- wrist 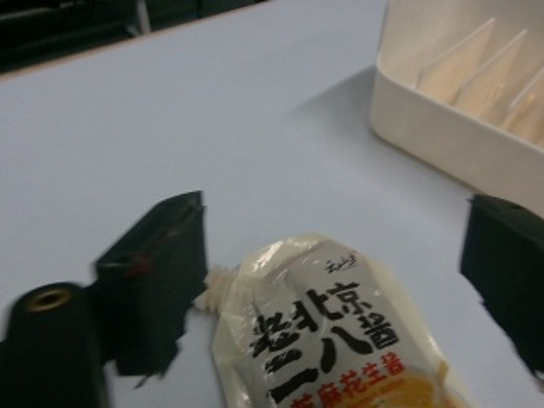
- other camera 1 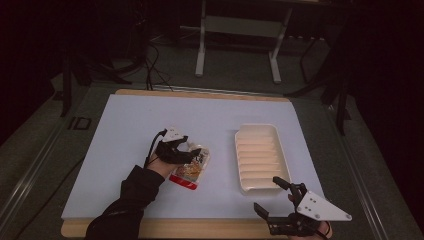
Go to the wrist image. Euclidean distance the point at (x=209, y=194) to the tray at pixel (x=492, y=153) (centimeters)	16.4
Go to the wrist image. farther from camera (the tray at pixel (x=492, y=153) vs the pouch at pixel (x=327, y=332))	tray
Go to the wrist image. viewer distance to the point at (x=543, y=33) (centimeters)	25.3
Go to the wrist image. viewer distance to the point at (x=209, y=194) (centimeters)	22.1
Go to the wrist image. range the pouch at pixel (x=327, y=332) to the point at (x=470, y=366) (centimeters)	7.0
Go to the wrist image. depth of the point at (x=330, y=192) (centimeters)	22.5
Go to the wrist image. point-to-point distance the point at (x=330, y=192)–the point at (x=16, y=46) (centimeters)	191.5
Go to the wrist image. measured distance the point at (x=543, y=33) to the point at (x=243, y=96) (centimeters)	22.7
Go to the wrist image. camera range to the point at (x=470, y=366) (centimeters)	15.6
